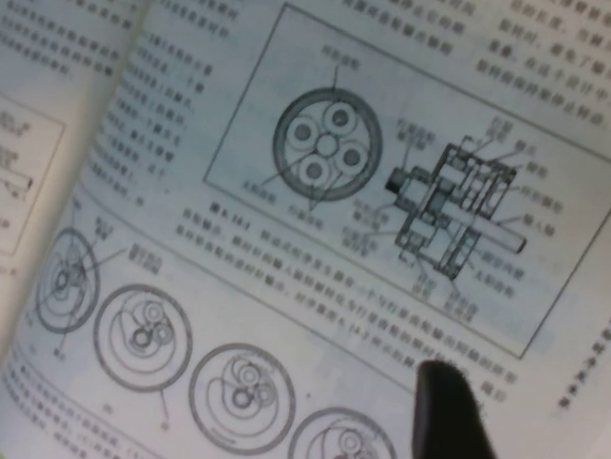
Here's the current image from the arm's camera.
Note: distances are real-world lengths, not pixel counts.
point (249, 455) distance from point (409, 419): 5 centimeters
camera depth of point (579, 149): 16 centimeters
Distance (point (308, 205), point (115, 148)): 6 centimeters
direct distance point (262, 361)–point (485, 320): 6 centimeters
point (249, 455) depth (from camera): 18 centimeters
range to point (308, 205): 17 centimeters
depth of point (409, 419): 17 centimeters
